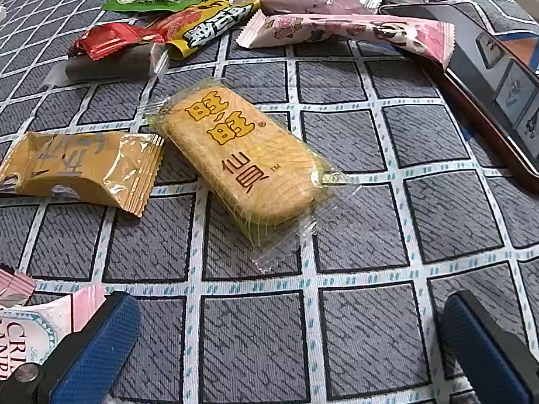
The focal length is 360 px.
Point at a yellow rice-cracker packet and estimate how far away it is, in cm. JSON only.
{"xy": [239, 159], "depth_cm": 13.4}
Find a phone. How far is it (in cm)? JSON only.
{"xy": [509, 86], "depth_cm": 17.0}
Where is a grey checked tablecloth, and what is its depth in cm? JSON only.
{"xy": [357, 379], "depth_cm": 10.0}
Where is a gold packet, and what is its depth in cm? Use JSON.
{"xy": [76, 169], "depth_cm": 13.5}
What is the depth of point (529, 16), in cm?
25.7
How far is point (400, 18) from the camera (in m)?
0.19
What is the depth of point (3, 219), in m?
0.13
